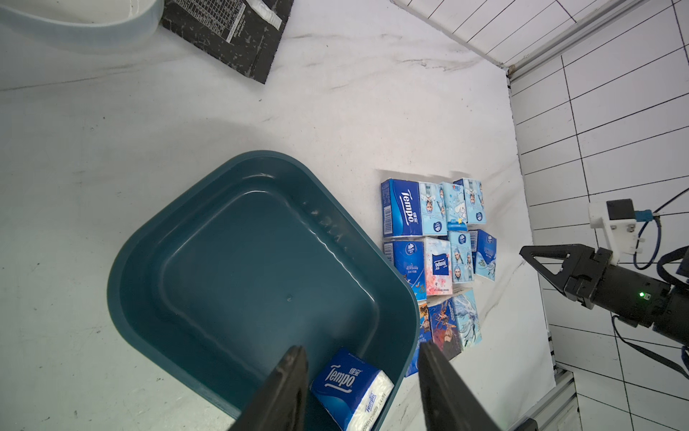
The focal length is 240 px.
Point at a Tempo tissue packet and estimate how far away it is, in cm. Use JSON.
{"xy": [352, 388], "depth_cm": 21.3}
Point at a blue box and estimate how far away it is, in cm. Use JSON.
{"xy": [472, 186], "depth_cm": 41.5}
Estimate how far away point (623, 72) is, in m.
0.489
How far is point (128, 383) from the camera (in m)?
0.186
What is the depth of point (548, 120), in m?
0.583
